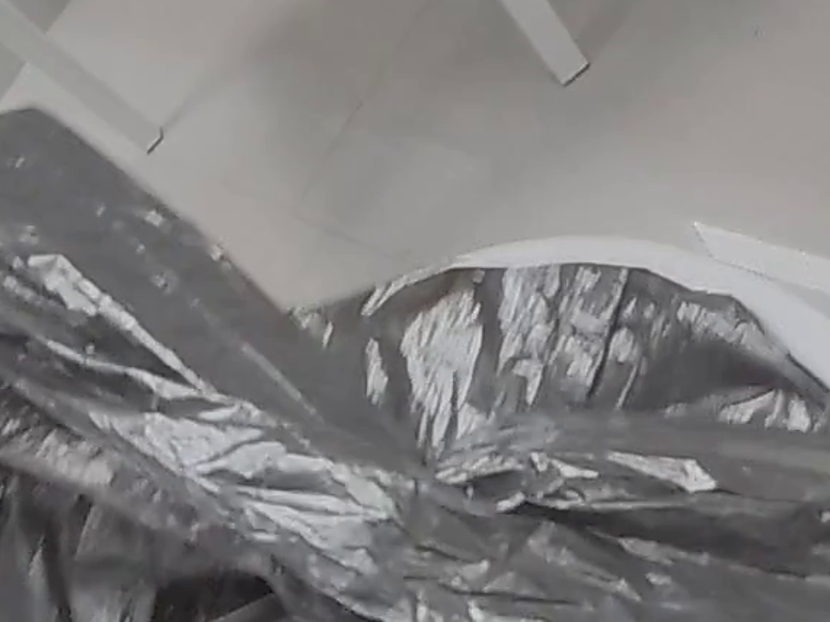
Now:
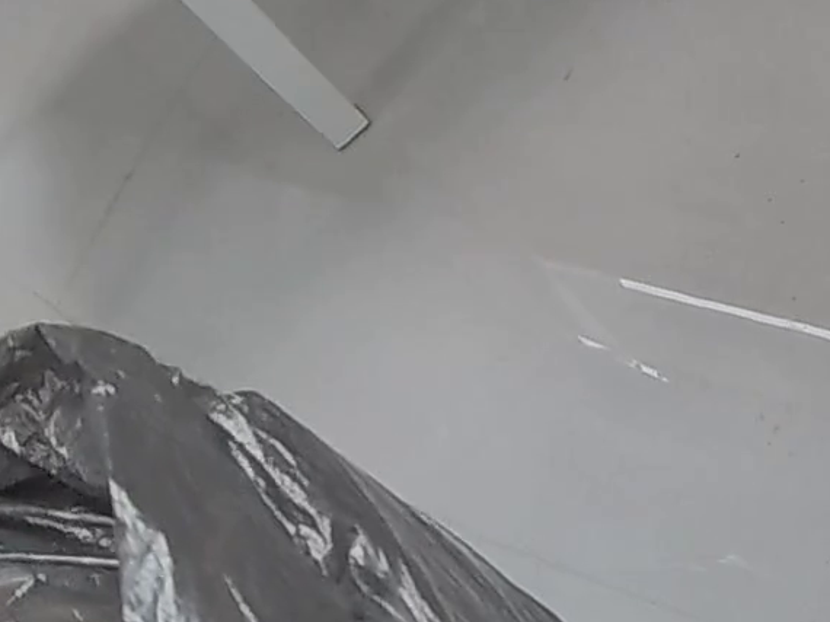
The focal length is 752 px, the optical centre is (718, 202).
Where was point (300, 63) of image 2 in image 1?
[546, 11]
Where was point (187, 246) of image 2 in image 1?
[424, 159]
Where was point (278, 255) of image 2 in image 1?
[514, 165]
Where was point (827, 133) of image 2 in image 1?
out of view
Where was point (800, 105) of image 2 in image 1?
out of view
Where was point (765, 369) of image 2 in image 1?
out of view
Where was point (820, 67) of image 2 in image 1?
out of view
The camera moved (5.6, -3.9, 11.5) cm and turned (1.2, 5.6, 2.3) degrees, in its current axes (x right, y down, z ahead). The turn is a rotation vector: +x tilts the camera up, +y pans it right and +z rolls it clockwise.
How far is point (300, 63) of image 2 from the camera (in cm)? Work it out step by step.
Same point in image 1: (546, 11)
Lens distortion: too large to triangulate
Depth ≈ 37.6 cm
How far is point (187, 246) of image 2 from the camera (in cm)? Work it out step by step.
Same point in image 1: (424, 159)
Lens distortion: too large to triangulate
Depth ≈ 41.5 cm
